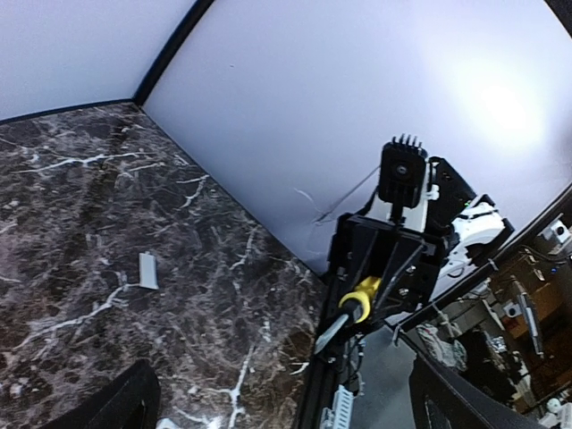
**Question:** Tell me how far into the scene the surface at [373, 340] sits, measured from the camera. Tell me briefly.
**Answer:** The z-distance from the camera to the surface at [373, 340] is 0.73 m.

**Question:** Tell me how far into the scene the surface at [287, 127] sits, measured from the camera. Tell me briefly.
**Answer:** The z-distance from the camera to the surface at [287, 127] is 0.72 m.

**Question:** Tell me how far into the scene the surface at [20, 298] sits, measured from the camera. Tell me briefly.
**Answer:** The z-distance from the camera to the surface at [20, 298] is 0.26 m.

